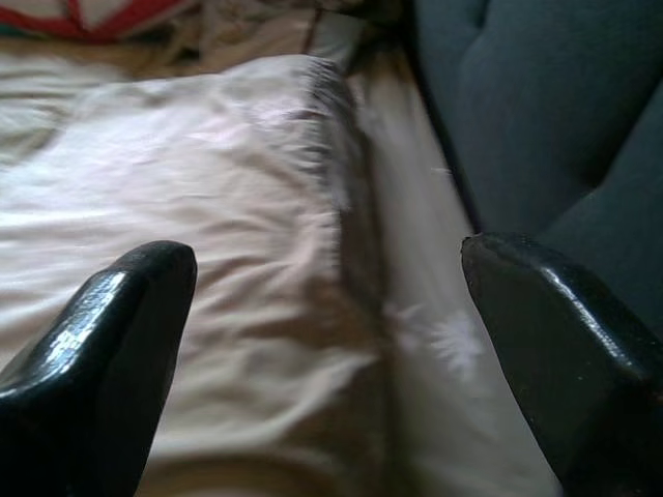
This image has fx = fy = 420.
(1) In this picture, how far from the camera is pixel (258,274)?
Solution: 11.5 in.
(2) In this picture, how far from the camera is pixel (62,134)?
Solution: 20.3 in.
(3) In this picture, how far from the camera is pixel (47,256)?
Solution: 13.5 in.
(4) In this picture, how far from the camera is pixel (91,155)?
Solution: 18.0 in.
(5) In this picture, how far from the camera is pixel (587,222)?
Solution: 9.8 in.
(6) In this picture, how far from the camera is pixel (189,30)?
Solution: 30.9 in.
